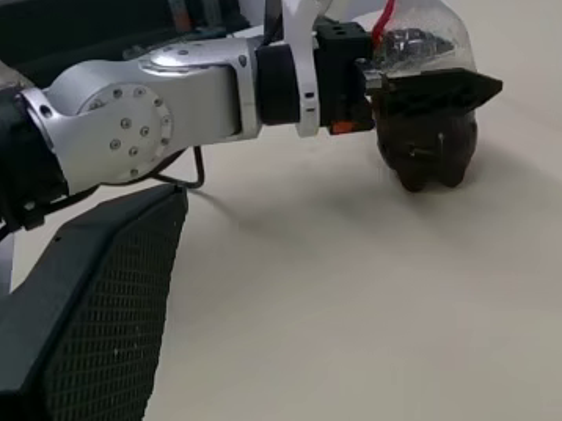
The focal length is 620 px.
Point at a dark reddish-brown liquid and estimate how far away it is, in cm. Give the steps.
Position in the image: (430, 148)
Opposite edges: (383, 154), (475, 150)
Size in the image = √((475 - 383)² + (154 - 150)²) = 92 px
Real size ≈ 6.1 cm
Distance = focal length × real size / size in the image = 620 × 6.1 / 92 = 41.1 cm
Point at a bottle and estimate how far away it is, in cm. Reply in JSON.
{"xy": [421, 35], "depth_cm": 38.0}
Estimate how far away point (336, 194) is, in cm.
42.5
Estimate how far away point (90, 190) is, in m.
0.34
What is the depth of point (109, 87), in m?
0.33
